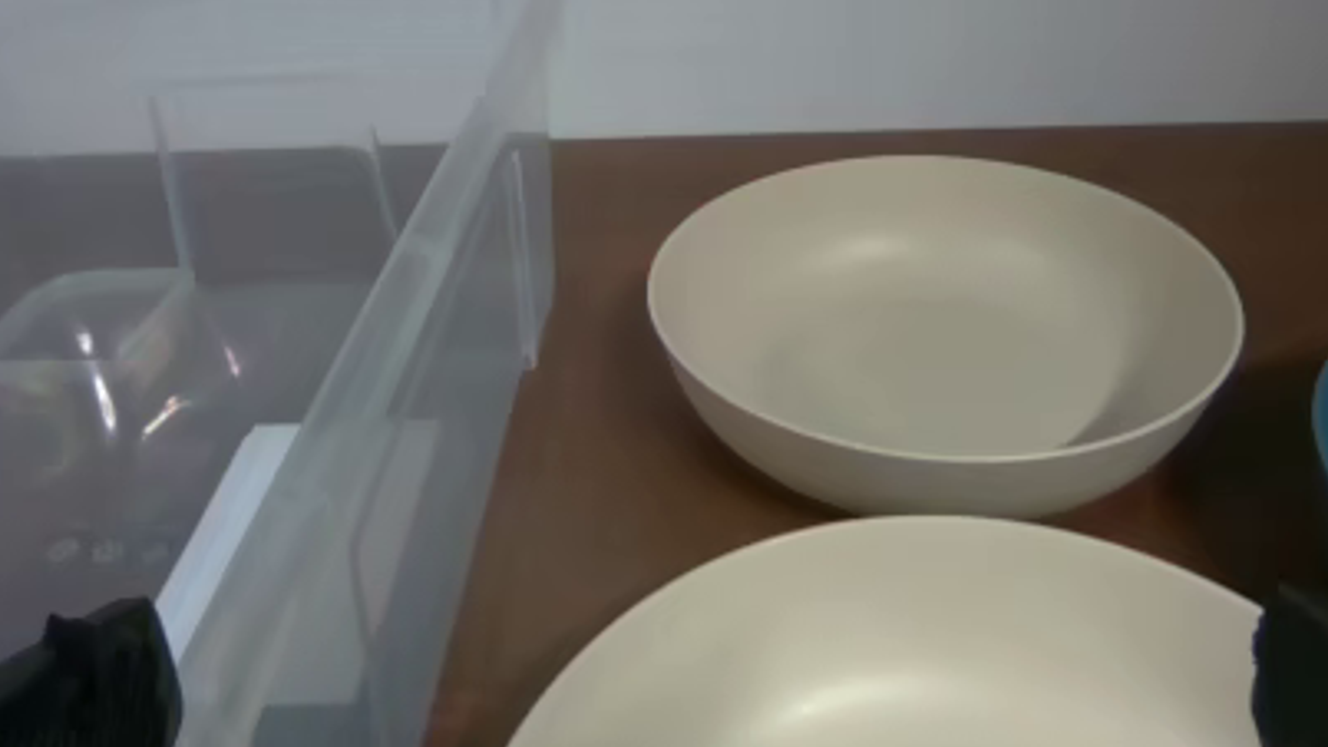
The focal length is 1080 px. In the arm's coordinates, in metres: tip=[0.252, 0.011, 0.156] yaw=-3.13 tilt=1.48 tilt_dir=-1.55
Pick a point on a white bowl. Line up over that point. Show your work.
White bowl: pixel (949, 328)
Going straight down, the gripper lands: below the image
Gap right in the image ≈ 0.094 m
Gap up in the image ≈ 0.300 m
Image right, in the arm's axes = (cos(yaw), sin(yaw)) = (cos(-3.13), sin(-3.13)) = (-1.000, -0.012)
Image up, in the arm's axes = (-sin(yaw), cos(yaw)) = (0.012, -1.000)
Move = gap right × image right + gap up × image up = 0.094 × (-1.000, -0.012) + 0.300 × (0.012, -1.000) = (-0.090, -0.301) m
Goal = tip + move = (0.252, 0.011) + (-0.090, -0.301) = (0.162, -0.290) m
Distance to move = √((-0.090)² + (-0.301)²) = 0.314 m
Lined up already (within 0.02 m)? 0.314 ≥ 0.02, so no
